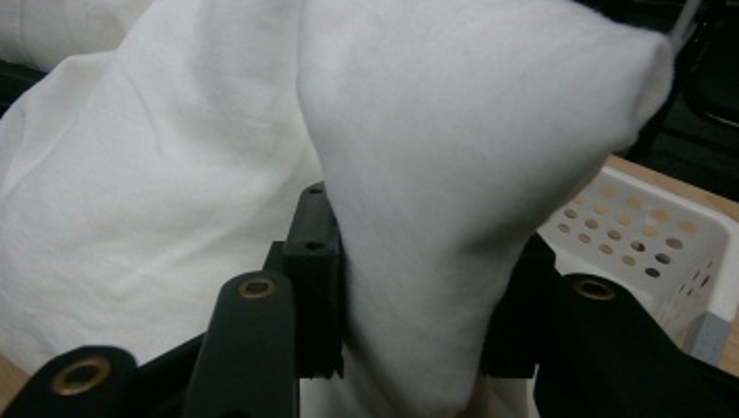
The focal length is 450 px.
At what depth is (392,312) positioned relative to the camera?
0.257ft

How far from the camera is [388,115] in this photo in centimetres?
6.9

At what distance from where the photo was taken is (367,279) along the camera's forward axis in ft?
0.262

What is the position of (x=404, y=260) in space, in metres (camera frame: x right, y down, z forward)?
(0.006, 0.008, 0.073)

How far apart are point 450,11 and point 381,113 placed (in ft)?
0.057

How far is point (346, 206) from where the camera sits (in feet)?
0.265

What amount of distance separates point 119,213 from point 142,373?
0.059m

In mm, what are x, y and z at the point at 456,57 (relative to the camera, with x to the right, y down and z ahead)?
(12, -20, 61)

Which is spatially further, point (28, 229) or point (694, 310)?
point (694, 310)

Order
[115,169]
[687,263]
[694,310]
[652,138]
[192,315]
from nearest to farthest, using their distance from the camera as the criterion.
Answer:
[192,315]
[115,169]
[694,310]
[687,263]
[652,138]

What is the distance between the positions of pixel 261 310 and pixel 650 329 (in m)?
0.055

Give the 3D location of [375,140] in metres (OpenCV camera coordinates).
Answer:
(0.001, -0.011, 0.072)

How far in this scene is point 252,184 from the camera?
10.3 centimetres

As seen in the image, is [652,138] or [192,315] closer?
[192,315]

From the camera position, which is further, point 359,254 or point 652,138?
point 652,138

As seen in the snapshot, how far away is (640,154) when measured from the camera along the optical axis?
898 millimetres

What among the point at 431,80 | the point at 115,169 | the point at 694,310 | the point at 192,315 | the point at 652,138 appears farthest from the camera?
the point at 652,138

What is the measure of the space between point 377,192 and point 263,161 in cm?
4.1

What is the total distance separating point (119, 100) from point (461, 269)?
11.2cm

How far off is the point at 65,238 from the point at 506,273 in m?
0.117

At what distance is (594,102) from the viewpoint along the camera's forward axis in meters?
0.051

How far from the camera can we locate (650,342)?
0.062 metres

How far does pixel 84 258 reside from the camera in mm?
108
